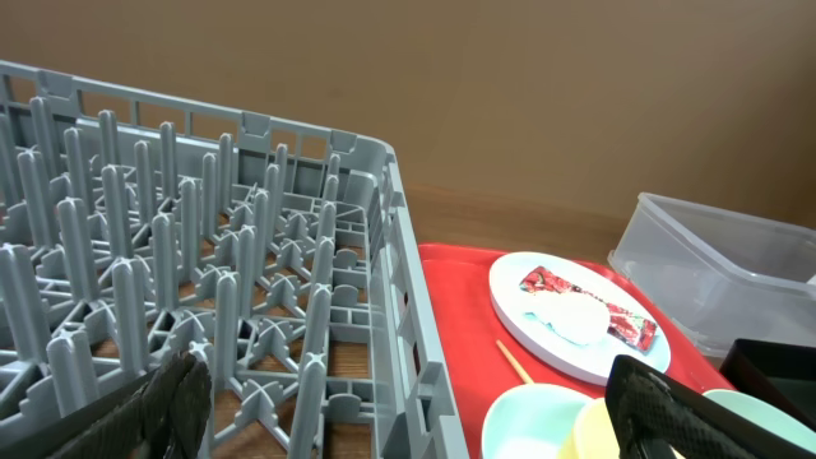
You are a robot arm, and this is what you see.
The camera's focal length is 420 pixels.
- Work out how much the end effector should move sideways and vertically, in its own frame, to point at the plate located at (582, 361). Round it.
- 0.15 m to the right / 0.18 m down
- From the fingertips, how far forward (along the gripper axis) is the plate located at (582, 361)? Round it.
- 0.20 m
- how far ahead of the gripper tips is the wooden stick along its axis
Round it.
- 0.20 m
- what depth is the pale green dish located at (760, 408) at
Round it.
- 0.32 m
